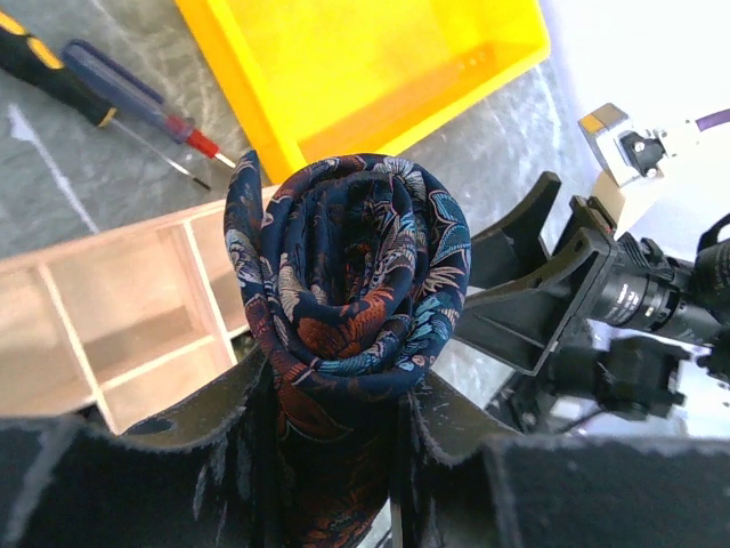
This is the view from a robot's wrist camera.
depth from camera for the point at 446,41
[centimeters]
Approximately 52.0 cm.

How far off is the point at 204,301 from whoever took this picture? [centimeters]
Approximately 31.8 cm.

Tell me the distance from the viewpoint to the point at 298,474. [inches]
4.4 in.

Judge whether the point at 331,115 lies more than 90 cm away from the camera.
No

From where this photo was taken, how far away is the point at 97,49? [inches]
The camera is 12.1 in from the point at 97,49.

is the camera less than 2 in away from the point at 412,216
No

